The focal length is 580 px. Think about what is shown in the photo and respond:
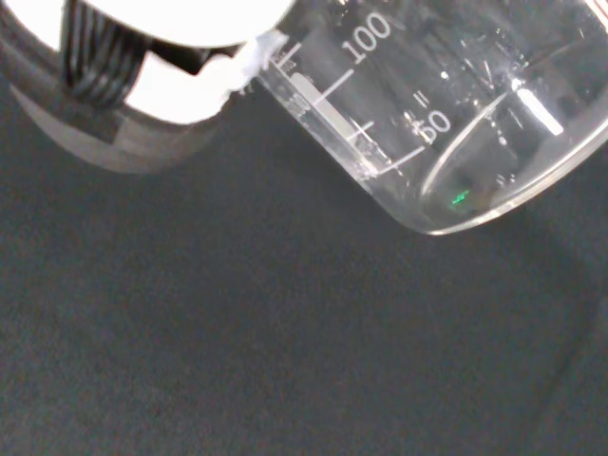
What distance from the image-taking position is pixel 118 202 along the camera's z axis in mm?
238

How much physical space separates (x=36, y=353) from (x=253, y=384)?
87 mm

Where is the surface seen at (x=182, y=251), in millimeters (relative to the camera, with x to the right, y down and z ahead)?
(-52, 9, 245)

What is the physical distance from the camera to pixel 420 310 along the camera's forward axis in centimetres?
27.9

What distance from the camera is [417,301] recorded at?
0.914 ft

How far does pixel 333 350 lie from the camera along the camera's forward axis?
264mm

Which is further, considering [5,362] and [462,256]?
[462,256]

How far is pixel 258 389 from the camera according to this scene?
25.3 cm

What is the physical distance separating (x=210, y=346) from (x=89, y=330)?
0.049m

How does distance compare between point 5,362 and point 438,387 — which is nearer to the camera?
point 5,362

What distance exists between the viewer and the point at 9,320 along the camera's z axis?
0.732 feet

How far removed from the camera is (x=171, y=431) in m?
0.240

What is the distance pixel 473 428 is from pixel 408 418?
0.118 feet

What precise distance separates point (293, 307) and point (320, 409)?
1.89 inches

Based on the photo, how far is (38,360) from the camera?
8.88 inches

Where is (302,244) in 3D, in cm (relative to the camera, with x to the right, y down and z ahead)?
(-0.2, 0.7, 26.1)

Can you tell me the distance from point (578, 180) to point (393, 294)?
124 millimetres

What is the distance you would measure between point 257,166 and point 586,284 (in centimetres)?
18.8

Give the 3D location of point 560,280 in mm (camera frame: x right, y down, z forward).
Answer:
(133, 27, 307)

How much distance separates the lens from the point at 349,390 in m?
0.266
